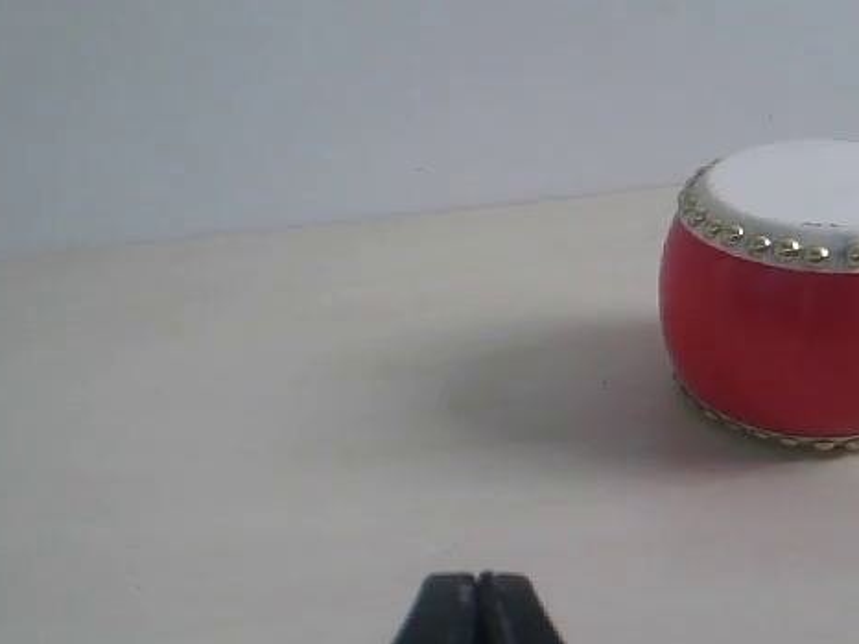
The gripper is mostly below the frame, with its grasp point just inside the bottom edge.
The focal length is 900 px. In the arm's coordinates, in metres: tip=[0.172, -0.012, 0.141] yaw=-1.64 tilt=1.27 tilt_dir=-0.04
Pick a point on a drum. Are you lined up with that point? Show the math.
Drum: at (824, 268)
Spot straight below the gripper: below the image
Error right in the image: about 0.121 m
Error up in the image: about 0.226 m
Image right, in the arm's axes = (cos(yaw), sin(yaw)) = (cos(-1.64), sin(-1.64)) = (-0.069, -0.998)
Image up, in the arm's axes = (-sin(yaw), cos(yaw)) = (0.998, -0.069)
Move = error right * image right + error up * image up = 0.121 * (-0.069, -0.998) + 0.226 * (0.998, -0.069) = (0.217, -0.136) m
Target = tip + move = (0.172, -0.012) + (0.217, -0.136) = (0.389, -0.148) m
Distance to move = sqrt(0.217^2 + (-0.136)^2) = 0.256 m
Lined up (within 0.02 m)? 0.256 >= 0.02, so no
